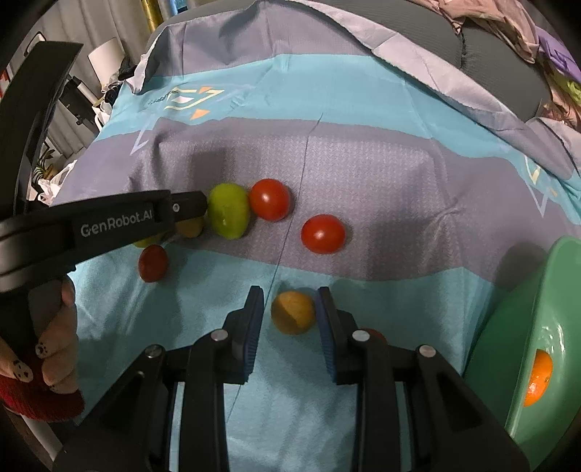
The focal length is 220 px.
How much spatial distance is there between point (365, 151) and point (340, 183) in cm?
3.5

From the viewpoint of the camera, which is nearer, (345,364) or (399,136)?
(345,364)

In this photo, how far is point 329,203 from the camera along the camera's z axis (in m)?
0.169

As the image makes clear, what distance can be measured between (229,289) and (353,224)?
0.331 feet

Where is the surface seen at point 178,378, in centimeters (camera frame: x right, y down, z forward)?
(-4.2, 5.3, 6.3)

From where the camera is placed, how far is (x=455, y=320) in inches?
3.64

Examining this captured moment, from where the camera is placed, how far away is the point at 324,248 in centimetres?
14.3

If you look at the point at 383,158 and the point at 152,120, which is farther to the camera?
the point at 152,120

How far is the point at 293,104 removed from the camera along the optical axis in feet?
0.825

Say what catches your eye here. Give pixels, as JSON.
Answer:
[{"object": "green bowl", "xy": [526, 326]}]

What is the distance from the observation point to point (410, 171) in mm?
154

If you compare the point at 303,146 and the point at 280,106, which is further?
the point at 280,106

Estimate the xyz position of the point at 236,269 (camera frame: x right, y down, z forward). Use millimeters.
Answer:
(-40, 23, 157)

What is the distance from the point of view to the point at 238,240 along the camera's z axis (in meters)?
0.168

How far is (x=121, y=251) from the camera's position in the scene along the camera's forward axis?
0.158 meters

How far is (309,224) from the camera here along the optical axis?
147mm

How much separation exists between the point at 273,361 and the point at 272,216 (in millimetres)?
98

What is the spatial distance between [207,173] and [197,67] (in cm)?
41.1
